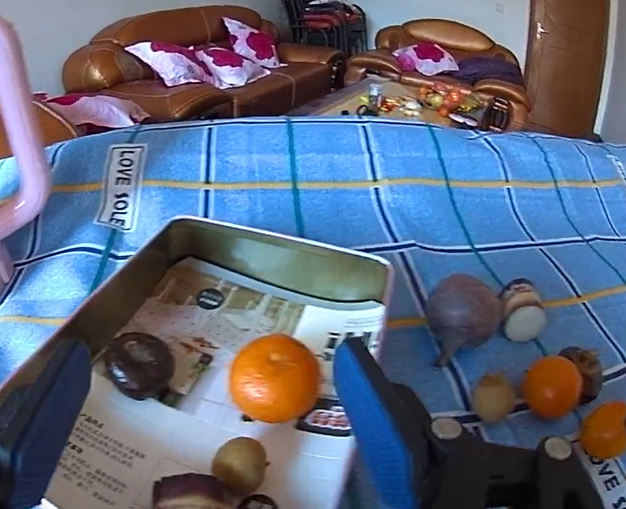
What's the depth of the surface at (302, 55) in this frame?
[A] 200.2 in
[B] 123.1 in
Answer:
B
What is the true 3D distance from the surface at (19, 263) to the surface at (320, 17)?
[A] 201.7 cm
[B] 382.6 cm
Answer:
B
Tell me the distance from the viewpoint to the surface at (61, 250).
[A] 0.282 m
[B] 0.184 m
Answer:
A
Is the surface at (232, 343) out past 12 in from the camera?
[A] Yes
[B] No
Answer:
B
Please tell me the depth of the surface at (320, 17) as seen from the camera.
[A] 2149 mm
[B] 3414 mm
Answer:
B
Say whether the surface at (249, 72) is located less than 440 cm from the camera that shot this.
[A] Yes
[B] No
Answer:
A
